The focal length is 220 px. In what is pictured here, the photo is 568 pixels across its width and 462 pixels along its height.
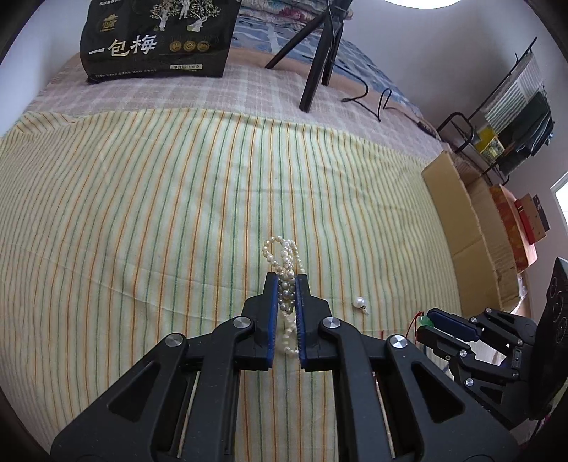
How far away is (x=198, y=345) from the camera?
0.07m

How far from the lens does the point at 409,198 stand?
247mm

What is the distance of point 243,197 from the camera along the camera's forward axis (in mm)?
167

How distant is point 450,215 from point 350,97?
27.4cm

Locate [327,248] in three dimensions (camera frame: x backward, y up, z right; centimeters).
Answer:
(-16.9, -1.9, 3.3)

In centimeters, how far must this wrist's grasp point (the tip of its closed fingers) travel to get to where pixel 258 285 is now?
2.0

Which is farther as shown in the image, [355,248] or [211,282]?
[355,248]

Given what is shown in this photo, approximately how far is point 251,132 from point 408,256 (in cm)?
20.5

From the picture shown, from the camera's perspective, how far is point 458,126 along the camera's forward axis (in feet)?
4.55

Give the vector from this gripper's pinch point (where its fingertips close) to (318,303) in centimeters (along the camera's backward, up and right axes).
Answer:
(3.9, 0.0, 1.5)

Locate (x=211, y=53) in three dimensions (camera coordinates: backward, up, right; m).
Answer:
(-0.214, 0.228, -0.099)

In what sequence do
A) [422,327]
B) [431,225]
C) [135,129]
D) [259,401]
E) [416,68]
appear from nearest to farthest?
[259,401], [422,327], [135,129], [431,225], [416,68]

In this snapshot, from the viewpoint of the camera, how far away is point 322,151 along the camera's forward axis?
8.87 inches

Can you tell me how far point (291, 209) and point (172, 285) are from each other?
0.352ft

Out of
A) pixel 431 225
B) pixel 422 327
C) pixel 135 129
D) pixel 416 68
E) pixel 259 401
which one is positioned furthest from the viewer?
pixel 416 68

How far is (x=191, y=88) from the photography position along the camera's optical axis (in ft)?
0.71

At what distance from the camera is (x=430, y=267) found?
0.670ft

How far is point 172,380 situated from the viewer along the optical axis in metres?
0.05

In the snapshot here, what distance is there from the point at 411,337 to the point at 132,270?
22.9cm

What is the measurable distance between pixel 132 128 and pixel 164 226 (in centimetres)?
11.7

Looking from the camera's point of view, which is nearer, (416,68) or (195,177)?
(195,177)

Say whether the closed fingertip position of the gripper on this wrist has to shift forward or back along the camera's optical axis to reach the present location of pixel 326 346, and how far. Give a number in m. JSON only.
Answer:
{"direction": "back", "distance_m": 0.061}

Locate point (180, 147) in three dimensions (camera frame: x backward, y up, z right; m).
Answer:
(-0.167, 0.067, -0.091)

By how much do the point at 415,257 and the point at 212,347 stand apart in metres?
0.21

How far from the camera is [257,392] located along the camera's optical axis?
0.10 meters

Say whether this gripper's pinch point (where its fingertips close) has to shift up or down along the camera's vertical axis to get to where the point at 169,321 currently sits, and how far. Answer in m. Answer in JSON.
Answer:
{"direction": "down", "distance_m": 0.023}
